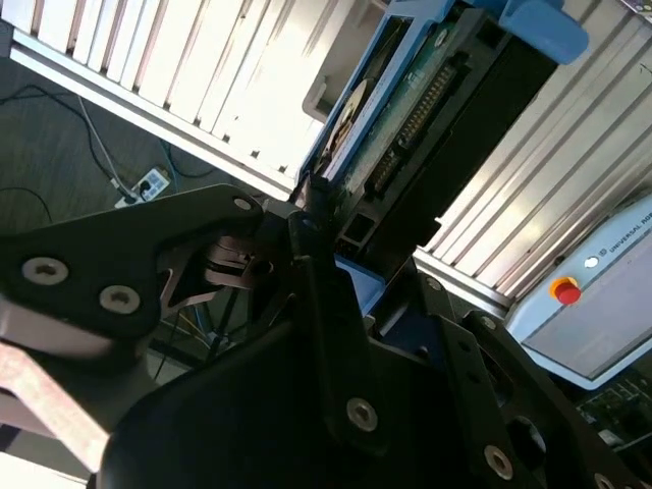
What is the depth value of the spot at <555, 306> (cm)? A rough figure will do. 56
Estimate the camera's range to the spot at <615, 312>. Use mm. 573
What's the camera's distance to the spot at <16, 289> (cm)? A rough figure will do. 6
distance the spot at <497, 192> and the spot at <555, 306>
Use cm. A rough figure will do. 19
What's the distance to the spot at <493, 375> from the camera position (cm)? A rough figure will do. 11
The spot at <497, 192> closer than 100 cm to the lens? yes
